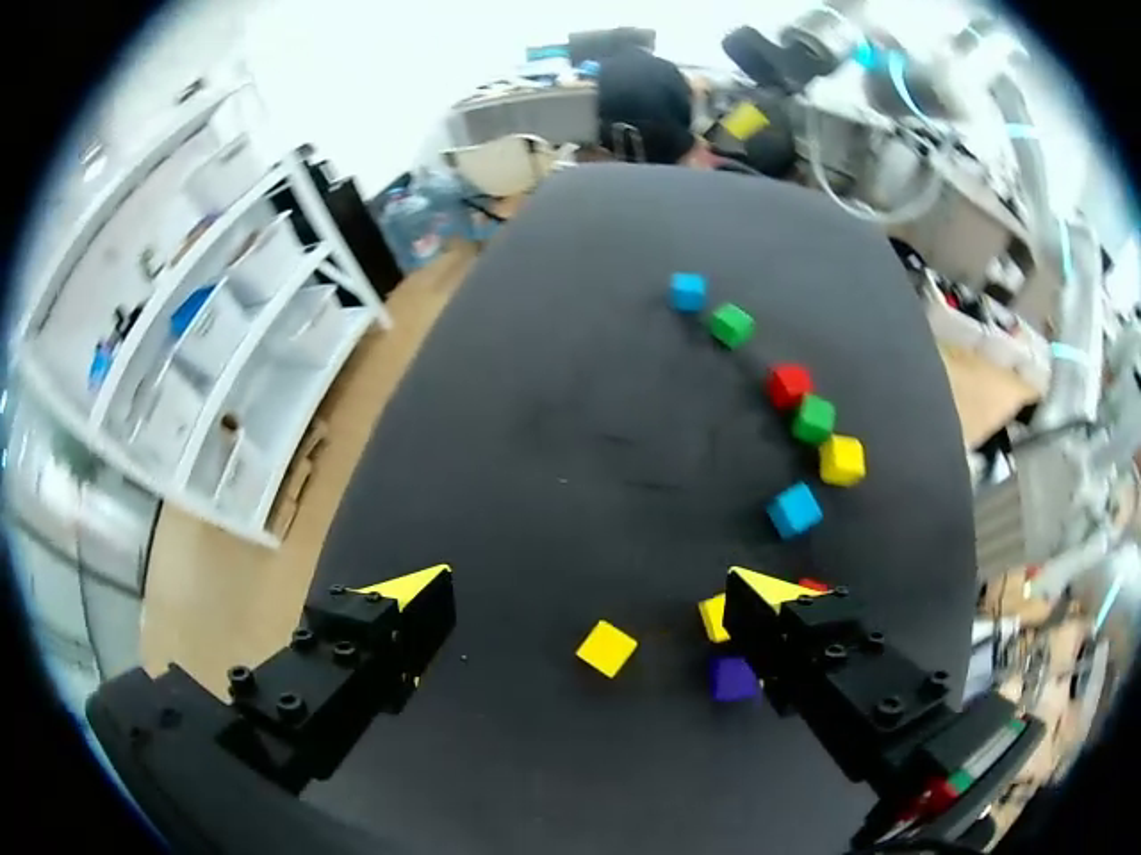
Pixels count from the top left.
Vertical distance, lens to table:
0.296 m
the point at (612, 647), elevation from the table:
0.028 m
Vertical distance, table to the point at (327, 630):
0.231 m
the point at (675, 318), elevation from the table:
0.000 m
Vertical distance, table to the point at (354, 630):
0.231 m
